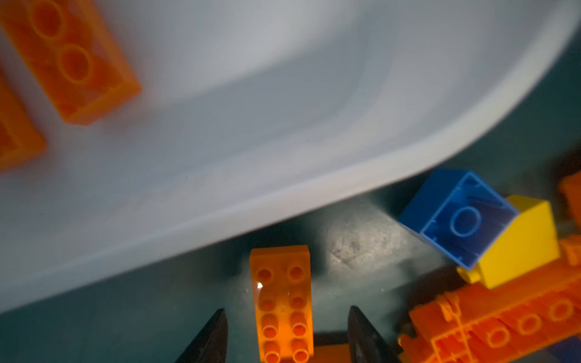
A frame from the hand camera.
In a pixel editor, which arrow, left or right, would you hold to drag a marker placed on the small blue brick at (458, 214) over to the orange brick at (279, 265)? Answer in JSON. Answer: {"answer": "left"}
If the robot shifts sideways to the camera's right, does it go away from or toward the small blue brick at (458, 214)? Answer in JSON. Answer: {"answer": "toward"}
To group a napkin with the small yellow square plastic brick at (525, 247), which side of the photo, right or left, should it be placed on? Answer in JSON. Answer: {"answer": "right"}
Cropping away the half of the image without the small yellow square plastic brick at (525, 247), which half would be kept, left or right? Answer in JSON. Answer: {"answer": "right"}
